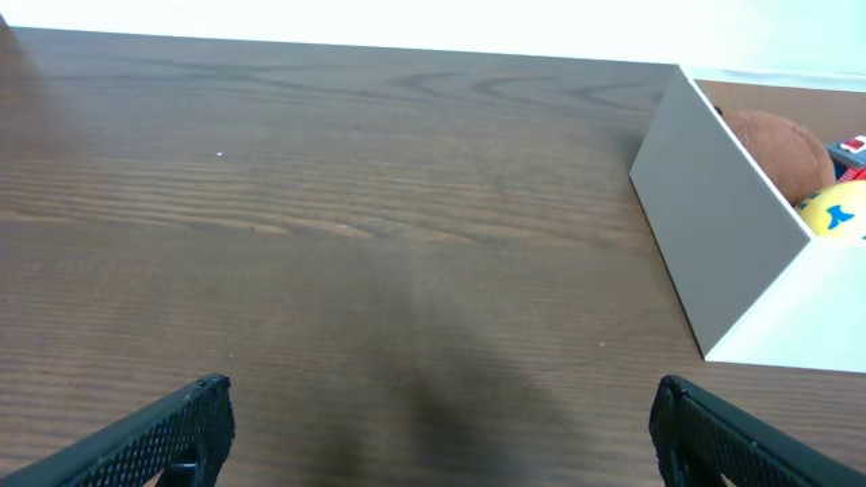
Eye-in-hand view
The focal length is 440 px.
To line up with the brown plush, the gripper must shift right.
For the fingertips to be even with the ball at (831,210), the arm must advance 5 in.
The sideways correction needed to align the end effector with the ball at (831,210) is 8 in to the right.
